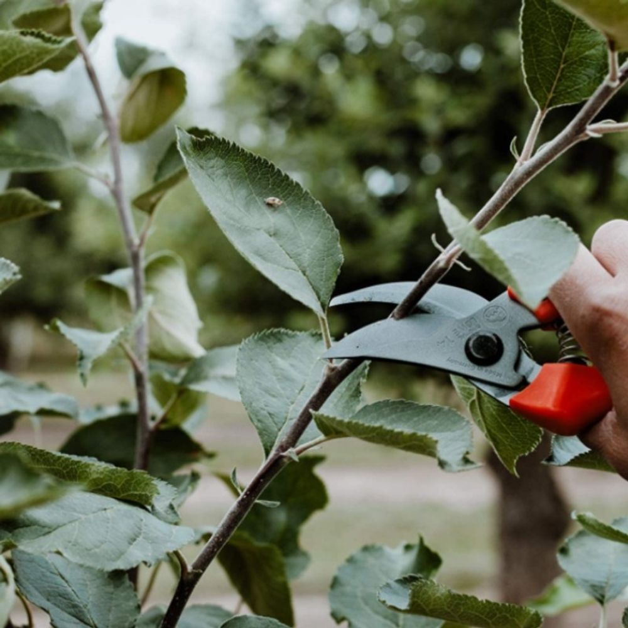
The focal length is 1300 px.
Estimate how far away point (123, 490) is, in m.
0.473
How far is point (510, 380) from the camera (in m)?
0.516
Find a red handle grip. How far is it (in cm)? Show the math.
Pixel: (564, 399)
Edge pixels: (510, 405), (609, 394)
Apparent size = √((609 - 510)² + (405 - 394)²) = 100 px
True size ≈ 3.9 cm
Depth = focal length · true size / apparent size = 1300 · 3.9 / 100 = 50.7 cm
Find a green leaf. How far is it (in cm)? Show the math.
Pixel: (264, 225)
Edge pixels: (180, 129), (332, 290)
Apparent size = √((332 - 180)² + (290 - 129)²) = 221 px
True size ≈ 8.5 cm
Depth = focal length · true size / apparent size = 1300 · 8.5 / 221 = 50.0 cm
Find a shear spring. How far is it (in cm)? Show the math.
Pixel: (569, 346)
Edge pixels: (558, 326), (578, 363)
Apparent size = √((578 - 558)² + (363 - 326)²) = 42 px
True size ≈ 1.7 cm
Depth = focal length · true size / apparent size = 1300 · 1.7 / 42 = 52.6 cm
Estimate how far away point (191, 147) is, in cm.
47.7
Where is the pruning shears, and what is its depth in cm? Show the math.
Pixel: (483, 352)
Edge pixels: (335, 297), (611, 402)
Apparent size = √((611 - 335)² + (402 - 297)²) = 295 px
True size ≈ 11.8 cm
Depth = focal length · true size / apparent size = 1300 · 11.8 / 295 = 52.0 cm
